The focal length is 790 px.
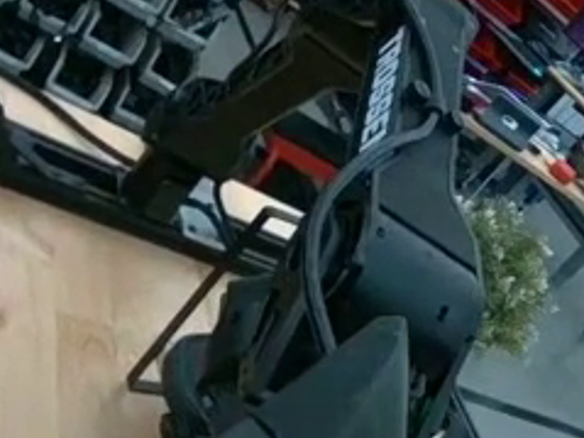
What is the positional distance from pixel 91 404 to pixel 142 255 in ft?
0.647

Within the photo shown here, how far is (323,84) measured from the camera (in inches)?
22.10

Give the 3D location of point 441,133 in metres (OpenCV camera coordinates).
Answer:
(0.068, -0.039, 0.352)

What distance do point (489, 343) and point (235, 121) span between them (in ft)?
1.155

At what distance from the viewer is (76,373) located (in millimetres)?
602

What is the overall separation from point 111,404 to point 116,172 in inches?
10.60

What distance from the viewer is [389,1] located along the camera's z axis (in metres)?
0.415

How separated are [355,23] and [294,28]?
0.217 ft

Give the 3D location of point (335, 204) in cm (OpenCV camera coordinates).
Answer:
(1.7, -0.6, 29.7)

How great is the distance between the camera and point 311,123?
306.9 cm

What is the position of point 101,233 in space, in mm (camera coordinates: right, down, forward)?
(-163, 13, 748)

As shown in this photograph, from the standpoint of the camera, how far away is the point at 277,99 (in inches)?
24.15

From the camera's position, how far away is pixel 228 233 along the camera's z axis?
82.2 cm

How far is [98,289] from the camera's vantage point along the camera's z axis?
68.7 cm

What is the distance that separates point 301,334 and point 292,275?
2.3 cm

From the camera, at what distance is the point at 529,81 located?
15.126 ft

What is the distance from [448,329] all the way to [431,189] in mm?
62

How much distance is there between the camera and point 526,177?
3.305 m
